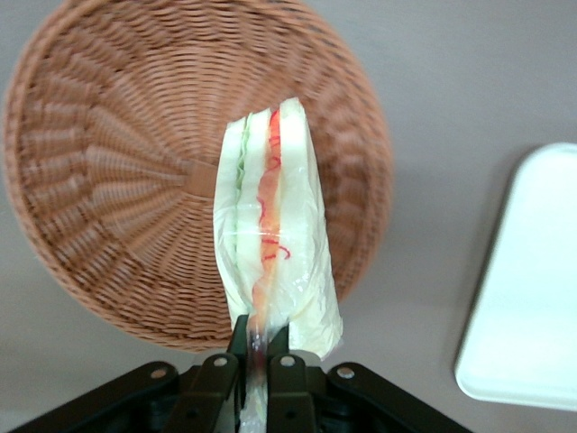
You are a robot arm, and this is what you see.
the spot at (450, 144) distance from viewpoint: 0.302 m
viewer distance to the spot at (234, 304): 0.150 m
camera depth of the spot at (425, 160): 0.306 m
